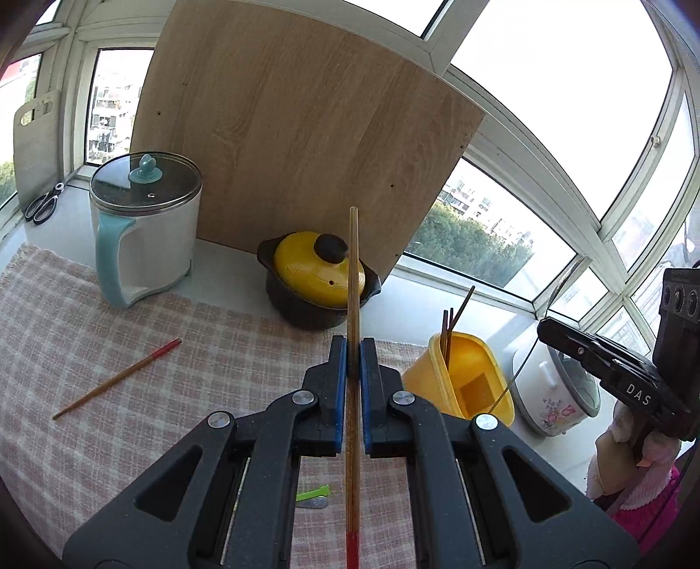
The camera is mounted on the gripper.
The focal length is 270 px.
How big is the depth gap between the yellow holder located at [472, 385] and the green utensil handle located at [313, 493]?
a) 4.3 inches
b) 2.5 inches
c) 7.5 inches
a
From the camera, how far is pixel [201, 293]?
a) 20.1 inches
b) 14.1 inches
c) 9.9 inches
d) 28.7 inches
b
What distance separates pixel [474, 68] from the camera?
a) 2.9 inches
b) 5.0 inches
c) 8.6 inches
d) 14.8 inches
d
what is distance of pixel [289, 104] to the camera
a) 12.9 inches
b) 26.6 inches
a
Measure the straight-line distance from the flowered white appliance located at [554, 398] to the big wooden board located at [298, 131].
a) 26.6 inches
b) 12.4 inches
a
